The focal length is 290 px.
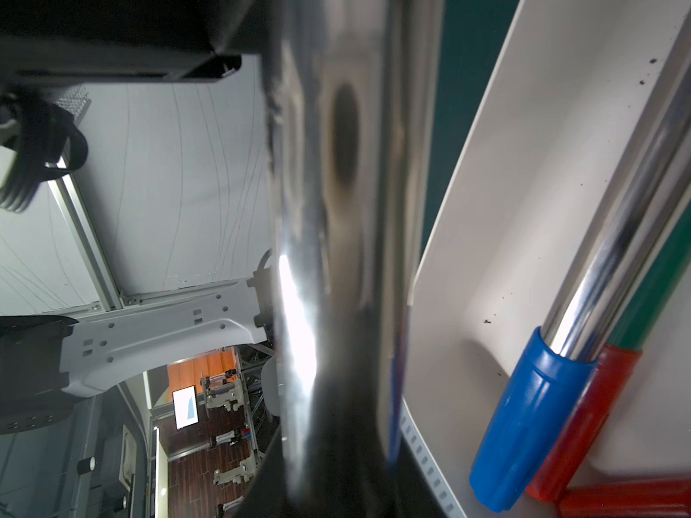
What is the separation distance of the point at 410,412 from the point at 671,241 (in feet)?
0.565

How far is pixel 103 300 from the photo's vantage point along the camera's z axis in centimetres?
57.9

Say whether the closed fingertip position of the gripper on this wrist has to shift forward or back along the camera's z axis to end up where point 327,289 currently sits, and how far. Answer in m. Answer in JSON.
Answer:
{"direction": "back", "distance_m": 0.046}

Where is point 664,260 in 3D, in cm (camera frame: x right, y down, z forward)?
(13.0, 0.0, 12.6)

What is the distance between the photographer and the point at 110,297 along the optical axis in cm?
59.1

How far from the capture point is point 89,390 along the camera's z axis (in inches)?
10.14

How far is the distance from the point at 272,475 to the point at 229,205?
0.561 meters

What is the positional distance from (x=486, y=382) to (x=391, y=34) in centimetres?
25.6

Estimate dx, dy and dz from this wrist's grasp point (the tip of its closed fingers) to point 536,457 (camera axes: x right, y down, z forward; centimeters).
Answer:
(10.5, 4.8, 6.4)

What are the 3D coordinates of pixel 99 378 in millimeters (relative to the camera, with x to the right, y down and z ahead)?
(-227, 103, 256)

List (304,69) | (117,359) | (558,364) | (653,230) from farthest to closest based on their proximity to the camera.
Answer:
(117,359) → (558,364) → (653,230) → (304,69)

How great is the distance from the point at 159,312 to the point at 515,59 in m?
0.326

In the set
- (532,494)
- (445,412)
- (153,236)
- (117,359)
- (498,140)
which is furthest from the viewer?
(153,236)

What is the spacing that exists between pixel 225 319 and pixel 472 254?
0.756 ft

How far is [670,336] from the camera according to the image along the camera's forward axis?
15.1 cm

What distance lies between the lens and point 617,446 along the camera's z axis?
175mm

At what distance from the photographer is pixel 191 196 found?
1.721ft

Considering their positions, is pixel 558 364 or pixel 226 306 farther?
pixel 226 306

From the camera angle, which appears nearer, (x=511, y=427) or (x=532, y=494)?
(x=511, y=427)

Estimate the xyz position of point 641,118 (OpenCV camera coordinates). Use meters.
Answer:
(0.108, -0.048, 0.112)

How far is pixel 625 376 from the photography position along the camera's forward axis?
0.148 meters

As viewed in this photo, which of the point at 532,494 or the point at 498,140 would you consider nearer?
the point at 498,140

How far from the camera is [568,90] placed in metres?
0.162

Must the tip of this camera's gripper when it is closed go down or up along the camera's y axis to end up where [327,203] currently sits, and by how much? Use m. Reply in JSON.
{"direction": "up", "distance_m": 0.058}

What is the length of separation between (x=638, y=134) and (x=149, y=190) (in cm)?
59.4

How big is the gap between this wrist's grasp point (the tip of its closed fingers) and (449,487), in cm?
15.2

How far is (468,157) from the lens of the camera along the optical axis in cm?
16.1
